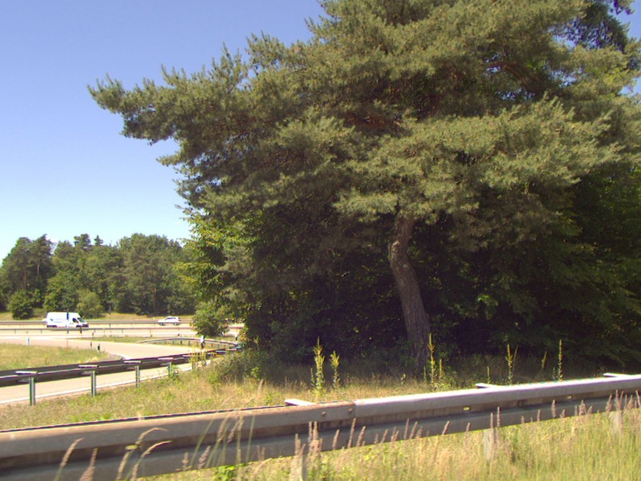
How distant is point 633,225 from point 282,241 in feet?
26.1

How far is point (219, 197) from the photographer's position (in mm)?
9778

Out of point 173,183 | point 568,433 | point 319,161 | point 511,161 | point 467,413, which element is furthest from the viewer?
point 173,183

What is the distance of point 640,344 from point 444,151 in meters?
8.07

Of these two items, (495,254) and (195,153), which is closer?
(195,153)

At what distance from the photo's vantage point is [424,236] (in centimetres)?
1407

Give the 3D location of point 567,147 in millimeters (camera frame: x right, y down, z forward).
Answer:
(3484, -1246, 9193)

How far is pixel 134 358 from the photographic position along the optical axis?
14753 millimetres

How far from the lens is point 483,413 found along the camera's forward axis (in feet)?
15.3

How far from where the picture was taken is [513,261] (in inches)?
545

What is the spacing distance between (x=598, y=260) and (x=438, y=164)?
240 inches

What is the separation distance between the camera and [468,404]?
465 centimetres

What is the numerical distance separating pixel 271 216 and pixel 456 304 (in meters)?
4.46

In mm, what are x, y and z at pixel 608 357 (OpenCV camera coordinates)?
(7089, 2830, 15686)

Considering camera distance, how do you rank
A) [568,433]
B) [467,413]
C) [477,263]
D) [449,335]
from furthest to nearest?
[449,335], [477,263], [568,433], [467,413]

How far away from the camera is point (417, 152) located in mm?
10138

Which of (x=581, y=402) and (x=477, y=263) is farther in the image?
(x=477, y=263)

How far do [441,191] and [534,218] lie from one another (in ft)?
8.57

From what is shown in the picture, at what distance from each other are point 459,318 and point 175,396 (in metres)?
8.88

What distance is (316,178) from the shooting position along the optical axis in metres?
10.3

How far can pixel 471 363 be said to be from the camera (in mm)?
12460

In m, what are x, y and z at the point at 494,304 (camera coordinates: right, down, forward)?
(3.99, 1.46, 14.44)

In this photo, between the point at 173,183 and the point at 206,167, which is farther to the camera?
the point at 173,183
